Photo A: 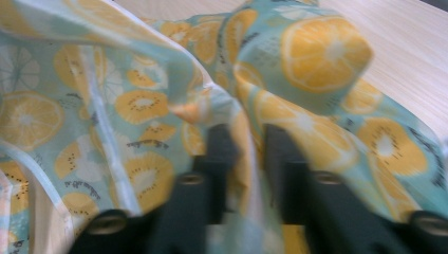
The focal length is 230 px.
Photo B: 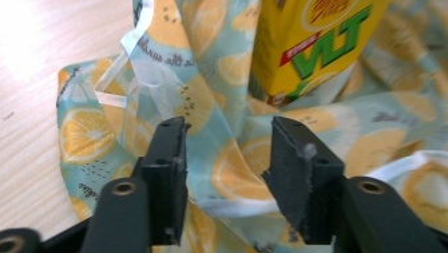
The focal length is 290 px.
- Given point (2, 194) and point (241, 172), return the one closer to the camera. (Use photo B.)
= point (241, 172)
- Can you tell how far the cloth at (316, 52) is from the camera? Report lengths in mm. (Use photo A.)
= 104
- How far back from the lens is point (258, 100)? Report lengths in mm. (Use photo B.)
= 213
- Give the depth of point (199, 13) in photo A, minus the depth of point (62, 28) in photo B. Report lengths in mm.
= 82
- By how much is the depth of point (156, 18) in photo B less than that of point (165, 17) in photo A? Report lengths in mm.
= 232
